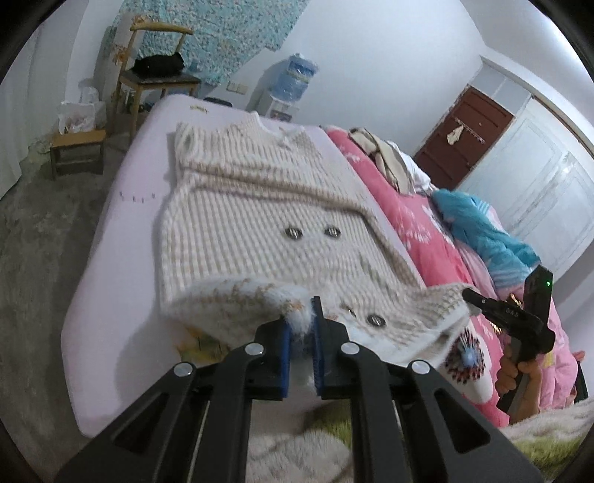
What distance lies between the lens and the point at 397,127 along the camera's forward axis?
223.7cm

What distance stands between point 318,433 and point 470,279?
75.3cm

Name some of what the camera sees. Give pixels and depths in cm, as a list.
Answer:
- pale lilac board (111, 260): 18.8 cm
- wooden chair (156, 82): 69.5 cm
- teal garment (483, 230): 73.9 cm

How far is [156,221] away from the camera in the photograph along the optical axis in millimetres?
246

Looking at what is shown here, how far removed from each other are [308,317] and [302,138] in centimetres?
56.5

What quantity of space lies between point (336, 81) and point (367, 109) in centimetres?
49.8

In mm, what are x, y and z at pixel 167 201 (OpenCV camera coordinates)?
(-174, -66, 271)

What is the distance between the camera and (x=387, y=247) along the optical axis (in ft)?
1.401

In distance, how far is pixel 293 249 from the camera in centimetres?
30.8

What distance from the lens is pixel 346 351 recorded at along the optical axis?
0.245 feet

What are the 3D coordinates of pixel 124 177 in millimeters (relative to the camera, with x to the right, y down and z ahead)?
(-257, -109, 257)

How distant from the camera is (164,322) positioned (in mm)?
185

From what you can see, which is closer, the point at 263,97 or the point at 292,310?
the point at 292,310

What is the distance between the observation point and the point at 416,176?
2.948ft

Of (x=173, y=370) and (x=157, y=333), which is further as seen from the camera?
(x=157, y=333)

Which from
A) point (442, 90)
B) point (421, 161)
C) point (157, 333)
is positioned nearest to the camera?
point (157, 333)

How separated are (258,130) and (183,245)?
38.7 cm

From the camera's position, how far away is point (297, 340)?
0.311 ft
